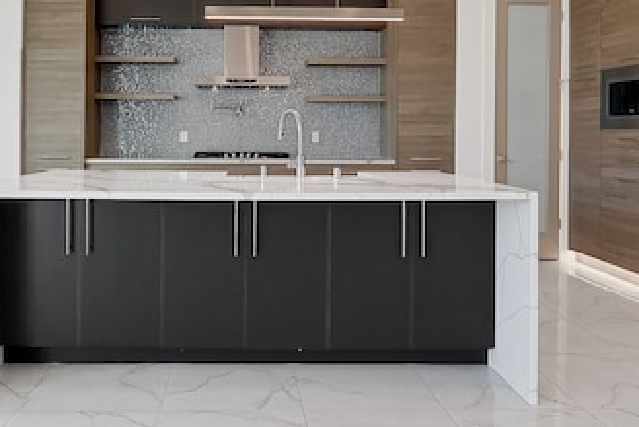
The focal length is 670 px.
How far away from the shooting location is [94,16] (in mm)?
5549

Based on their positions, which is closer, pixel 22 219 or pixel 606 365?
pixel 22 219

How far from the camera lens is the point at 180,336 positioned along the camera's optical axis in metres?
3.15

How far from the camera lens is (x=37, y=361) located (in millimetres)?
3197

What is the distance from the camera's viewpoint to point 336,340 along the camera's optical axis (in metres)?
3.23

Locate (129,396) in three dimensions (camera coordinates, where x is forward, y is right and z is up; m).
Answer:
(2.85, -0.80, -0.76)

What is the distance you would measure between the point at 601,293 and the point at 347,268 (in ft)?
8.53

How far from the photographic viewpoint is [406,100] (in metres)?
5.76

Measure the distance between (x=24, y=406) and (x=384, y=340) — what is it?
159 centimetres

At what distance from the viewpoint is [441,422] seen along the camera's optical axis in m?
2.77

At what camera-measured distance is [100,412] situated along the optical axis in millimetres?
2690

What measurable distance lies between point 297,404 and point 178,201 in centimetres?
102

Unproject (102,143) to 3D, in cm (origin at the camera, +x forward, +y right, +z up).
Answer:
(597, -199, 64)

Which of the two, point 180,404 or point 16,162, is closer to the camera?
point 180,404

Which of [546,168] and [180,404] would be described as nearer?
[180,404]

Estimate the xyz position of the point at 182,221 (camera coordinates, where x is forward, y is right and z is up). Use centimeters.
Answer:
(309, -64, -3)

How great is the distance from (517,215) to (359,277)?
0.75 meters

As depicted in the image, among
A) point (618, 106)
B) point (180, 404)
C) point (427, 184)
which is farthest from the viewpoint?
point (618, 106)

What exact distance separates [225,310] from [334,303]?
1.66ft

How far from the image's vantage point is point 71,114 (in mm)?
5362

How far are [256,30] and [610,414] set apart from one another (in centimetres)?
418

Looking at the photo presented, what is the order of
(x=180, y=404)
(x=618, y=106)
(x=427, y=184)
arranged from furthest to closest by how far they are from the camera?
(x=618, y=106)
(x=427, y=184)
(x=180, y=404)

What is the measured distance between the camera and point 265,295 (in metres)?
3.18
